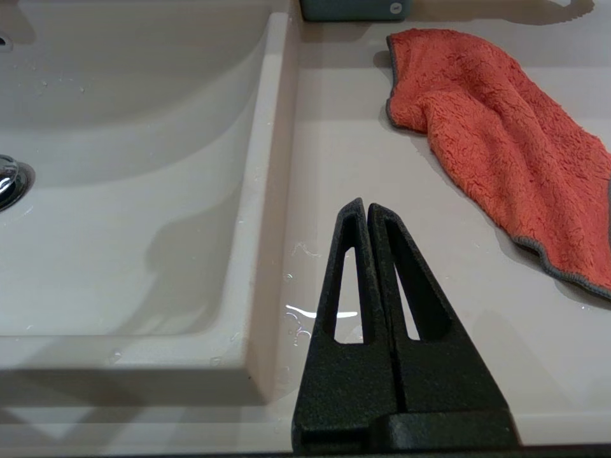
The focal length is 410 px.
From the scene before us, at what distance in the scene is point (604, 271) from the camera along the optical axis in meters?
0.23

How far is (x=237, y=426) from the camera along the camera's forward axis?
0.22 metres

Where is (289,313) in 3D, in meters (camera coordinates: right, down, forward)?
(-0.009, 0.052, 0.255)

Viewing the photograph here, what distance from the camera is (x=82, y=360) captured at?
0.19 meters

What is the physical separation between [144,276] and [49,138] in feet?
0.74

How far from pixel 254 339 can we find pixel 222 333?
0.02m

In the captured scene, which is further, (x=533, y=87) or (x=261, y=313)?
(x=533, y=87)

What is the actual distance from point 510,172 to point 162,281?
0.871ft

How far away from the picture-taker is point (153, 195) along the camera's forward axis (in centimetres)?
36.8

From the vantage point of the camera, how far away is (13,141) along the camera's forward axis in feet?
1.48

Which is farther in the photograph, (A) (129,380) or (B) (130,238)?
(B) (130,238)

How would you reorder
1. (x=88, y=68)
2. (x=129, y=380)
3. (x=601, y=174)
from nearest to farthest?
(x=129, y=380), (x=601, y=174), (x=88, y=68)

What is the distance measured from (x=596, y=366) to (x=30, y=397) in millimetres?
308

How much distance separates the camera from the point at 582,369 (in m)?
0.21

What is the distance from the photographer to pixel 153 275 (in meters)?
0.32

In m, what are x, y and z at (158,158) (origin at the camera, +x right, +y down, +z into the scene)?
(-0.135, -0.065, 0.392)

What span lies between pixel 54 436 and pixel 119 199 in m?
0.20

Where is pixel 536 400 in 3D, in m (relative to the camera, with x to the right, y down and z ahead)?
(0.123, 0.091, 0.206)

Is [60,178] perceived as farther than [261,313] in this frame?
Yes

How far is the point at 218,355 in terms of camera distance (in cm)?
18.9

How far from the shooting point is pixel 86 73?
1.342ft

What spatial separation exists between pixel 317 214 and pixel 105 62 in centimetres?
26.5

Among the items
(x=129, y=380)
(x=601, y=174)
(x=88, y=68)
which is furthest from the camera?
(x=88, y=68)
